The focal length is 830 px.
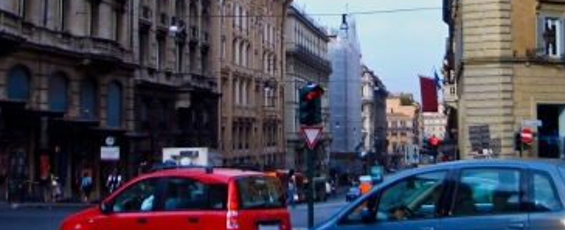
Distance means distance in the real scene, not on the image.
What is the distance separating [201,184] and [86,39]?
30.3m

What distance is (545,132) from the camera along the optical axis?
3110cm

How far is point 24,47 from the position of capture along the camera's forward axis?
3509 cm

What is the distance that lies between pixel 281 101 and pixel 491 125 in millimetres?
49116

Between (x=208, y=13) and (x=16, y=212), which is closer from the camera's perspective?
(x=16, y=212)

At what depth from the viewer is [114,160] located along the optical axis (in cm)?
4346

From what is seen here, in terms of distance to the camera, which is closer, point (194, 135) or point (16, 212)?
point (16, 212)

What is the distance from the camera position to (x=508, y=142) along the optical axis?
2973cm

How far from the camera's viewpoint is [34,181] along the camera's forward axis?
36.5m

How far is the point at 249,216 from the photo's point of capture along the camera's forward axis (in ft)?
36.4

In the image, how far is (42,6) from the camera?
37117 millimetres

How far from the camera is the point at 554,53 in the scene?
100 feet

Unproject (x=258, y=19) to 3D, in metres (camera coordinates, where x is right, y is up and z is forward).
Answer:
(-2.01, 8.04, 70.11)

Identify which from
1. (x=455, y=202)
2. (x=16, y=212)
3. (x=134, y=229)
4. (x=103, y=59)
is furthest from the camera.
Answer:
(x=103, y=59)

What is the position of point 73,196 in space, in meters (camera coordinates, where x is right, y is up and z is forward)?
(-10.09, -3.95, 40.53)

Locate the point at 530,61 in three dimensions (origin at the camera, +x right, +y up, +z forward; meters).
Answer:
(9.09, 1.97, 29.99)

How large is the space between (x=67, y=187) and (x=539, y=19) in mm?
23030

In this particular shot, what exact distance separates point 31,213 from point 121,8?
19.6 m

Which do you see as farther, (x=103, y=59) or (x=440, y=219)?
(x=103, y=59)

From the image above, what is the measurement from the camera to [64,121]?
38.0m

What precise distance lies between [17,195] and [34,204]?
302 cm

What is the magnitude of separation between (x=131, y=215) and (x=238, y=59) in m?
53.3

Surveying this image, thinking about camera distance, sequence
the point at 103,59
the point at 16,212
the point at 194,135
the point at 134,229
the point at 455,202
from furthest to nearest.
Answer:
1. the point at 194,135
2. the point at 103,59
3. the point at 16,212
4. the point at 134,229
5. the point at 455,202
